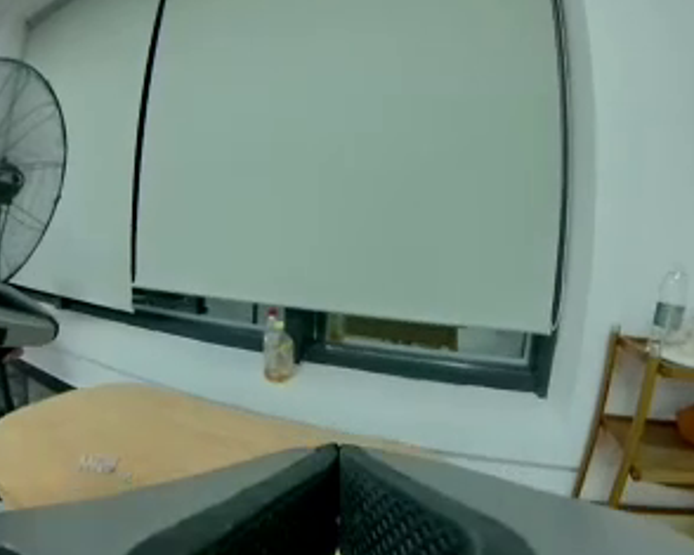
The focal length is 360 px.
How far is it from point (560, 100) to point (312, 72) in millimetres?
853

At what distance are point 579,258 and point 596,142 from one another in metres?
0.309

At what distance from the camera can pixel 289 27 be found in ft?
3.952

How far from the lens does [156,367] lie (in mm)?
1318

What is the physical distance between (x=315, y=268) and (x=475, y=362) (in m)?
0.687

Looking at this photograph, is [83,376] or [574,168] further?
[83,376]

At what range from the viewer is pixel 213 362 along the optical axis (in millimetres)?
1350

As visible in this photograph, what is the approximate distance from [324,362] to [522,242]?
84.8cm

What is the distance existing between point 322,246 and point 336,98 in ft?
1.737

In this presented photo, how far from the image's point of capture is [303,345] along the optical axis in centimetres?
137.8

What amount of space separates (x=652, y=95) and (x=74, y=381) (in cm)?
250.1

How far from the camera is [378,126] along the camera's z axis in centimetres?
113.8

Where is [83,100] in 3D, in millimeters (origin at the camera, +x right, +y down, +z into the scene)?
(-1474, -991, 1603)

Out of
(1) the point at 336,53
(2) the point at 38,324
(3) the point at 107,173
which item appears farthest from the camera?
(3) the point at 107,173

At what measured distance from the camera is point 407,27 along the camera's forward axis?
107.6 centimetres

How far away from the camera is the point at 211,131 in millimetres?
1337

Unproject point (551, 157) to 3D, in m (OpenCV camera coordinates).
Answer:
(0.632, -0.372, 0.984)

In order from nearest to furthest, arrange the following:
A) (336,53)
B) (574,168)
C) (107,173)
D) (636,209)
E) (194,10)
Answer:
1. (636,209)
2. (574,168)
3. (336,53)
4. (194,10)
5. (107,173)

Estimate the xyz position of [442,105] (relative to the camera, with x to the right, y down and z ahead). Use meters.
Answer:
(0.311, -0.560, 1.070)

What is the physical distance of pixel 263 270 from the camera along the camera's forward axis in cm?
130.9

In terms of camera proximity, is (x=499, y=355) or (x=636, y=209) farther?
(x=499, y=355)

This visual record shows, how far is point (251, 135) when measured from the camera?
1.283 metres

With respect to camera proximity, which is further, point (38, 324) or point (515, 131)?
point (515, 131)
